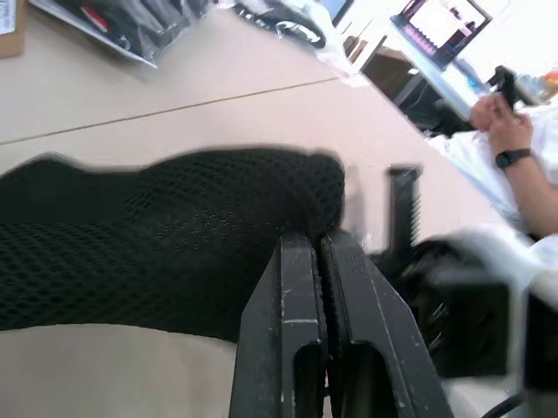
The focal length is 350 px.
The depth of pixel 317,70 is 0.465 m.
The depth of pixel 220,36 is 0.371 m.
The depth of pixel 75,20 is 0.227 m.
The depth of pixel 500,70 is 0.793 m.
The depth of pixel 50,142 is 0.197 m.
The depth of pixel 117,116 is 0.234 m.
